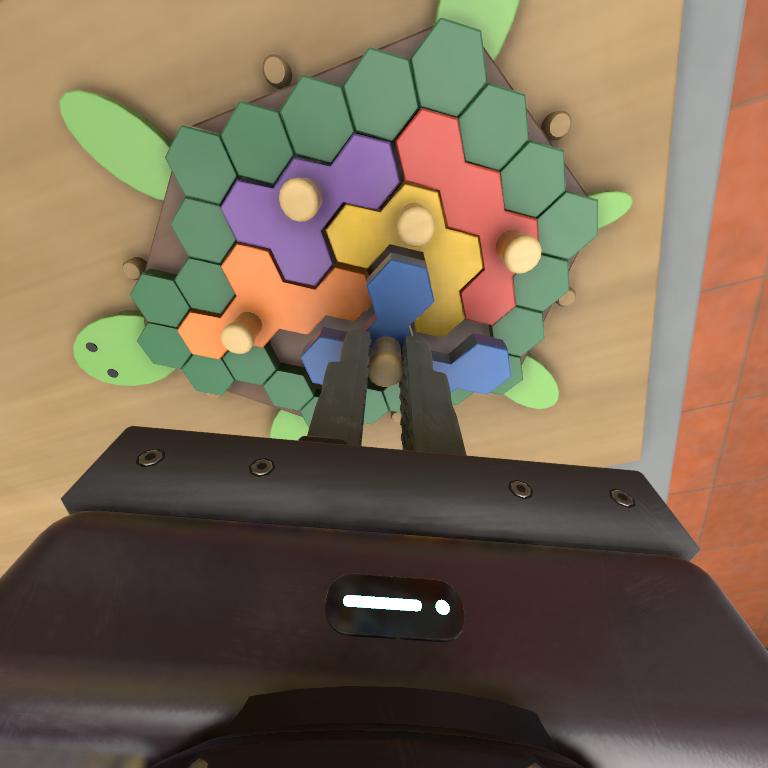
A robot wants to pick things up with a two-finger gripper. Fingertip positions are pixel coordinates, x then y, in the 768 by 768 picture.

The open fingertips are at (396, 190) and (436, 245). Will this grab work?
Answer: Yes

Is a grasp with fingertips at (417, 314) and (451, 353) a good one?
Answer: No

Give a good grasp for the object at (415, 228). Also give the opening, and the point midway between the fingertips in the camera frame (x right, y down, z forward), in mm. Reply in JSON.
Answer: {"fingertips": [[373, 237], [457, 203]], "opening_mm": 37, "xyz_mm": [13, -69, 156]}

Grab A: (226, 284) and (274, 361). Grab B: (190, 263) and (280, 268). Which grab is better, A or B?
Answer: A

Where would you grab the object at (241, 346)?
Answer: [[215, 301], [276, 351]]

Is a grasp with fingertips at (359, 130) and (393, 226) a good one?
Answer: No

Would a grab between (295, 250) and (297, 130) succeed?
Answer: Yes

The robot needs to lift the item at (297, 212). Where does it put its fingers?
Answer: [[286, 147], [325, 240]]

